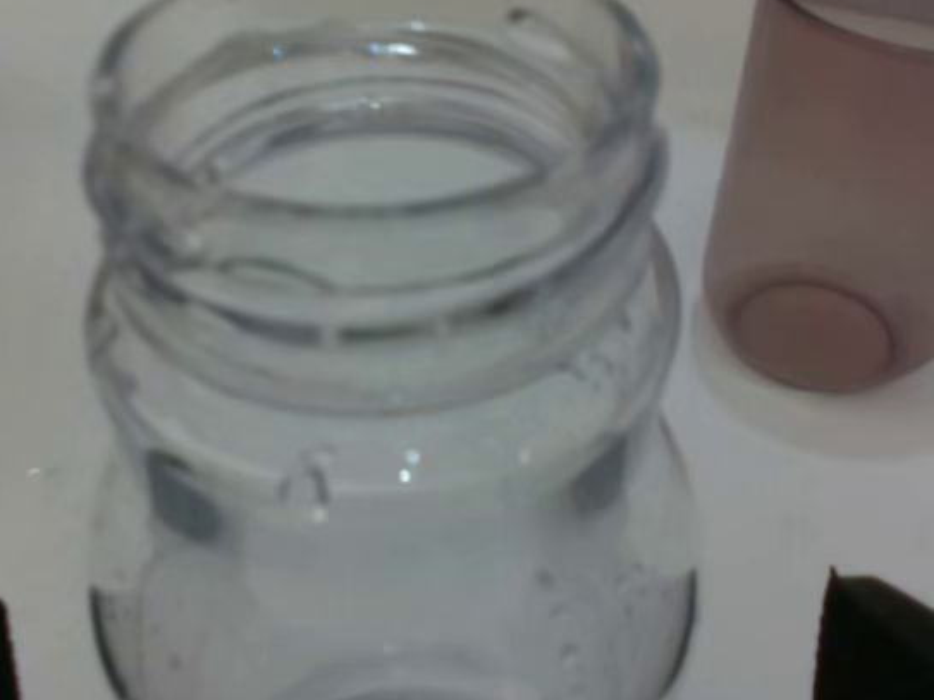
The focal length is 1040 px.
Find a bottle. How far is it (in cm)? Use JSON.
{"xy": [396, 552], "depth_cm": 23.7}
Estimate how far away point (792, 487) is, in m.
0.248
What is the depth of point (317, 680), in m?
0.215
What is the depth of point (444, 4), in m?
0.436
